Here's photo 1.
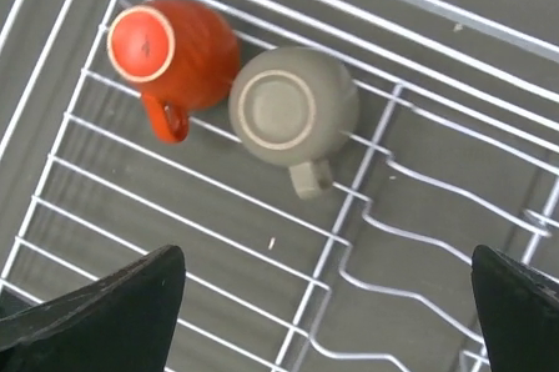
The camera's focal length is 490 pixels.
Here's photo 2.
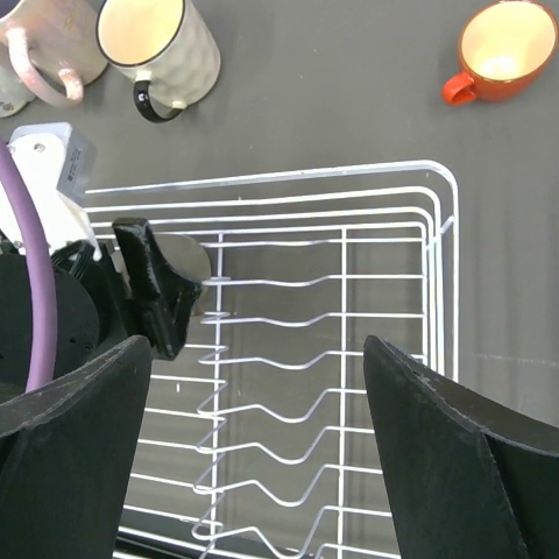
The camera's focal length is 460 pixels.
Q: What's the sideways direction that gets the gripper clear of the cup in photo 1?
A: right
